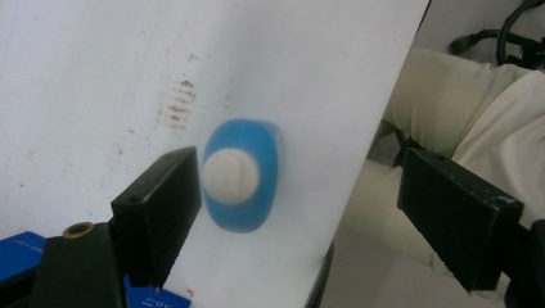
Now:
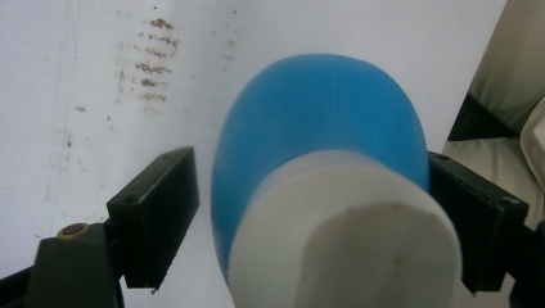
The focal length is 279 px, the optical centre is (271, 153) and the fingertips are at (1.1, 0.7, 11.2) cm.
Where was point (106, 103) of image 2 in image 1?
[147, 128]
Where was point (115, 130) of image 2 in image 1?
[150, 145]
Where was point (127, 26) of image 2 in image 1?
[166, 84]
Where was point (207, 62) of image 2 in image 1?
[212, 107]
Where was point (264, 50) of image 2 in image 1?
[247, 103]
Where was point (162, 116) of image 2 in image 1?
[181, 138]
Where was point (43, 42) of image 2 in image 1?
[115, 90]
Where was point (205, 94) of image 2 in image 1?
[209, 127]
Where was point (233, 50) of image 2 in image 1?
[228, 102]
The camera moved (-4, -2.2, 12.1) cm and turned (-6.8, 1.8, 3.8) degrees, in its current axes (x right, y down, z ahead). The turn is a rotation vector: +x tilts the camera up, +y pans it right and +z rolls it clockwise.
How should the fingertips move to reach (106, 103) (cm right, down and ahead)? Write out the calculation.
Match in image 1: (147, 128)
Lens distortion: small
Without the rotation = (147, 128) rotated by (6.8, -1.8, -3.8) degrees = (132, 102)
Shift in x = 132 - 106 = 26 px
Pixels from centre = 132 - 271 = -139 px
Depth = (focal length * move right - pixels from centre * move ahead) / shift = (279 * (-4) - (-139) * 12.1) / 26 = (-1116 - (-1681.9)) / 26 = 565.9 / 26 = 21.8 cm
Right of the camera ~ -13.1 cm
Down from the camera ~ -4.0 cm
Offset = (right, down, depth) - fingertips = (-13.1, -4.0, 21.8) - (1.1, 0.7, 11.2) = (-14.2, -4.7, 10.6) cm
Between the fingers? no
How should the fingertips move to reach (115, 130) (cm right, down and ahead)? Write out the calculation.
Match in image 1: (150, 145)
Lens distortion: small
Without the rotation = (150, 145) rotated by (6.8, -1.8, -3.8) degrees = (137, 120)
Shift in x = 137 - 115 = 22 px
Pixels from centre = 137 - 271 = -134 px
Depth = (focal length * move right - pixels from centre * move ahead) / shift = (279 * (-4) - (-134) * 12.1) / 22 = (-1116 - (-1621.4)) / 22 = 505.4 / 22 = 23.0 cm
Right of the camera = (x - centre x) * depth / focal length = (115 - 271) * 23.0 / 279 = -12.9 cm
Down from the camera = (y - centre y) * depth / focal length = (130 - 153) * 23.0 / 279 = -1.9 cm
Offset = (right, down, depth) - fingertips = (-12.9, -1.9, 23.0) - (1.1, 0.7, 11.2) = (-14.0, -2.6, 11.8) cm
Between the fingers? no
